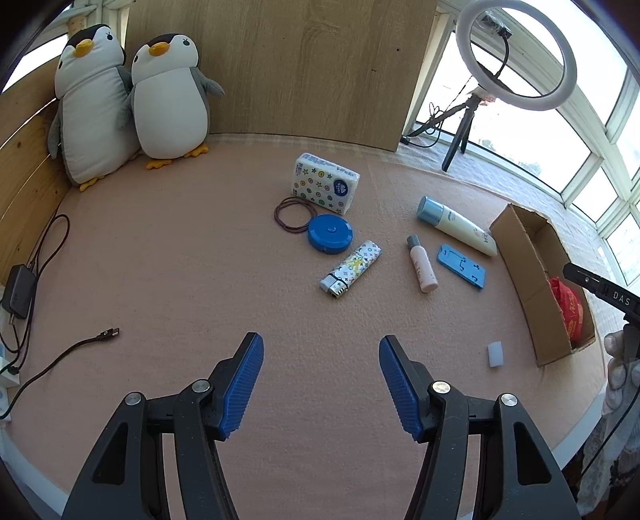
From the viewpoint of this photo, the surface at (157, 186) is 277 millimetres away.
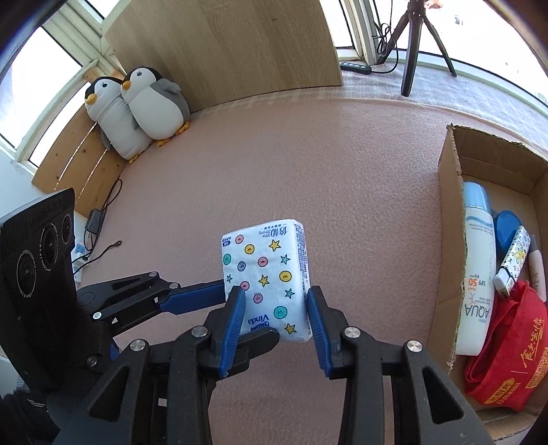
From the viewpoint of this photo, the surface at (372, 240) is 181 millimetres away.
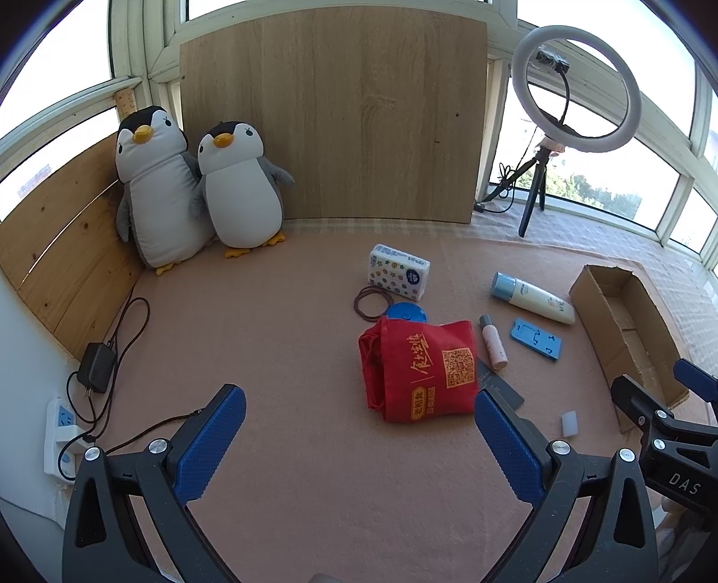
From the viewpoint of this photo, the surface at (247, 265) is 408 millimetres away.
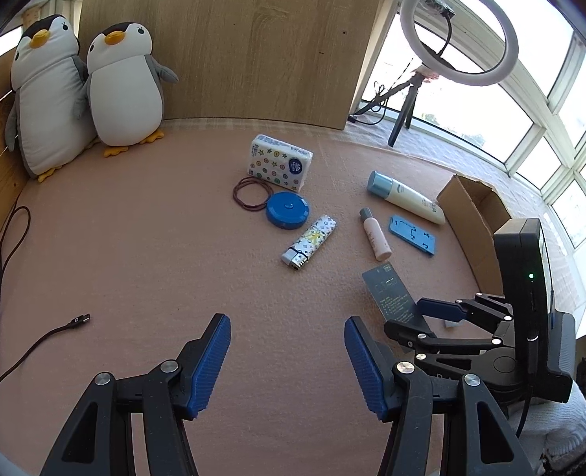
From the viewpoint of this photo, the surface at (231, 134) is 368 millimetres away.
